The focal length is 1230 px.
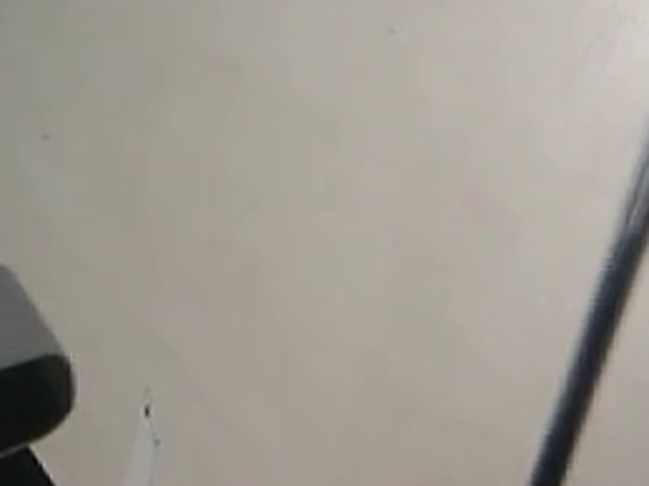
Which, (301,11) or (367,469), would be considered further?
(301,11)

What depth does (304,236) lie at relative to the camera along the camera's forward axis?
1.300 ft

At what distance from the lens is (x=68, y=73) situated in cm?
57.3

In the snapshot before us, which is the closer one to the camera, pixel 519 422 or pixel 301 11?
pixel 519 422

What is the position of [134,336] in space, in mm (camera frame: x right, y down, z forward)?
(-74, 37, 496)

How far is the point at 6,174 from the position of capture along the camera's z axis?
63.2 cm

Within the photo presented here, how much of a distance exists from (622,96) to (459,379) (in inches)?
3.48

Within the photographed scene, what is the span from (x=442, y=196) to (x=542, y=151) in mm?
40

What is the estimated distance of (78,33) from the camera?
0.569 metres

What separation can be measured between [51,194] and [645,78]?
359 millimetres

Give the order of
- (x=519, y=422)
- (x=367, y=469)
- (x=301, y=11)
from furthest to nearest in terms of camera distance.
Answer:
(x=301, y=11), (x=367, y=469), (x=519, y=422)

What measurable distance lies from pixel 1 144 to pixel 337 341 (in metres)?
0.323

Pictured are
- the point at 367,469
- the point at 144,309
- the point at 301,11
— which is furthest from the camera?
the point at 144,309

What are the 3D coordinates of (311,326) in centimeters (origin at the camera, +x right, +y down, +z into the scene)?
(-0.4, 2.6, 38.8)

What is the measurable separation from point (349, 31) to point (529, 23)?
0.084 metres

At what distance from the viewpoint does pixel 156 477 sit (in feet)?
1.541

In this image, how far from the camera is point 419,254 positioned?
344 mm

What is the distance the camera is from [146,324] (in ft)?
1.595

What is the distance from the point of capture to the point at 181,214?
46.9 cm

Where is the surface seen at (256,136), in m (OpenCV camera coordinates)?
(-0.023, -0.036, 0.428)

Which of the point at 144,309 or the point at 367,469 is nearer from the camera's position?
the point at 367,469

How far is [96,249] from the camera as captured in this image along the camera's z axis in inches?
20.99

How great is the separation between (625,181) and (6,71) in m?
0.434
